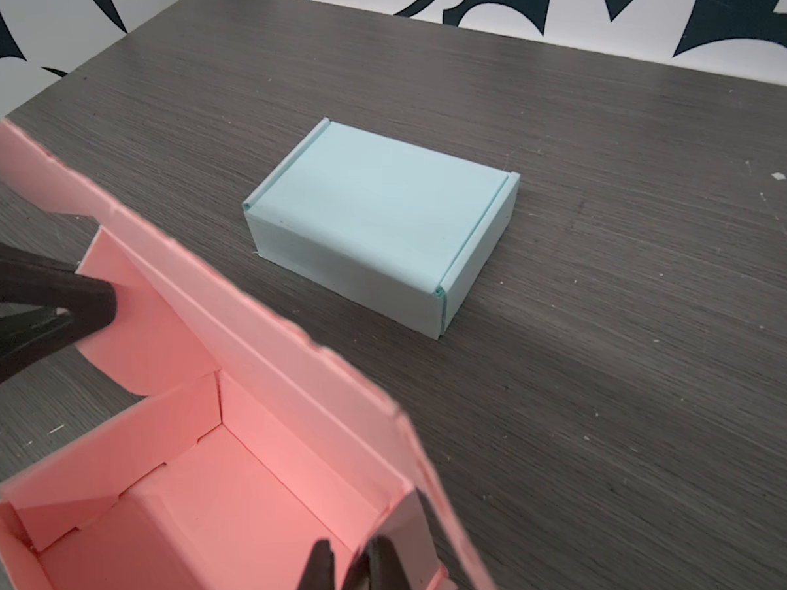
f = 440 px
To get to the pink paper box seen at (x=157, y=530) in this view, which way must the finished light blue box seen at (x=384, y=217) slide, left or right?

left

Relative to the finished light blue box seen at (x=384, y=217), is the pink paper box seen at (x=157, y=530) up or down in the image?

down

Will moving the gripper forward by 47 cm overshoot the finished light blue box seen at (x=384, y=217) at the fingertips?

yes

